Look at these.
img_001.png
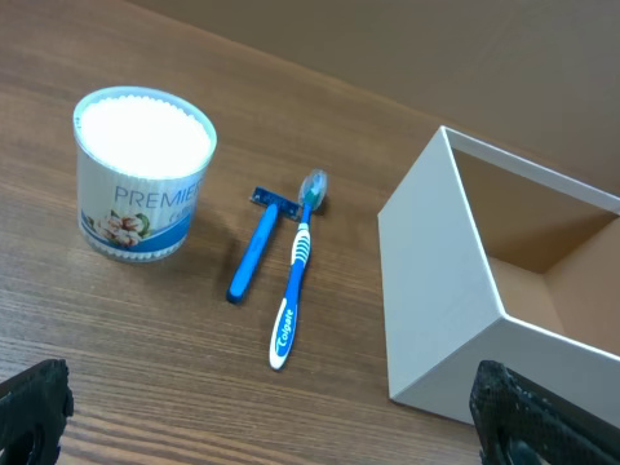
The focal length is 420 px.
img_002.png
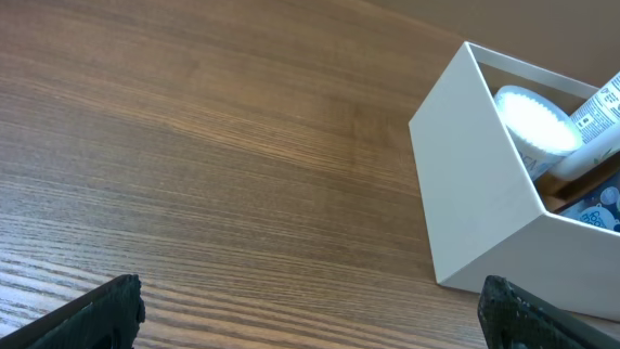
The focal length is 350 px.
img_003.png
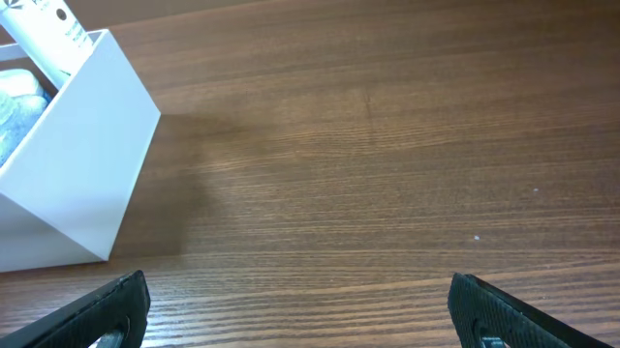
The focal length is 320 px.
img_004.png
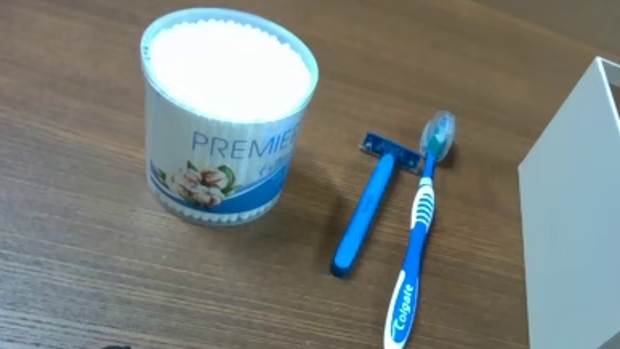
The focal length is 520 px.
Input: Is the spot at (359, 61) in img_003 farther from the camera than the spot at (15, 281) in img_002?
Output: yes
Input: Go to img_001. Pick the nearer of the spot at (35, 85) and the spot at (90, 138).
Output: the spot at (90, 138)
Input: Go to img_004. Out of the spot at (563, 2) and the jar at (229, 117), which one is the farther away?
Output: the spot at (563, 2)
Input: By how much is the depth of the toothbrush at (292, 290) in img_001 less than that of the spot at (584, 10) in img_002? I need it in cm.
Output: 26.1 centimeters
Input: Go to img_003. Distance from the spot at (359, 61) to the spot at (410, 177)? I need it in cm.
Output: roughly 18.7 centimeters
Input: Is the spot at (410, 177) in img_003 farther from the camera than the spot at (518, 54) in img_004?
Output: no
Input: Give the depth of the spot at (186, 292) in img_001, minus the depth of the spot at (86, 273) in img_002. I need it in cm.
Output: 6.6 centimeters
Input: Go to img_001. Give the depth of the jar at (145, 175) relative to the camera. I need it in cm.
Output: roughly 21.6 centimeters
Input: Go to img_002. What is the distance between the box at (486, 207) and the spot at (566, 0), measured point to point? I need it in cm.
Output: roughly 51.3 centimeters
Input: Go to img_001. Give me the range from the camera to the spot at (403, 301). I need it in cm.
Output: roughly 30.3 centimeters
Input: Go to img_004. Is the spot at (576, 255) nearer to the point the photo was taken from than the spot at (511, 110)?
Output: yes
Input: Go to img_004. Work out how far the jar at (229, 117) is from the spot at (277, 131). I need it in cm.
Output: roughly 2.5 centimeters
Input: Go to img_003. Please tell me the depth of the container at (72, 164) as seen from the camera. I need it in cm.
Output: roughly 22.8 centimeters
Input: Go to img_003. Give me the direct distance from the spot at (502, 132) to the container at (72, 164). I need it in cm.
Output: roughly 35.5 centimeters
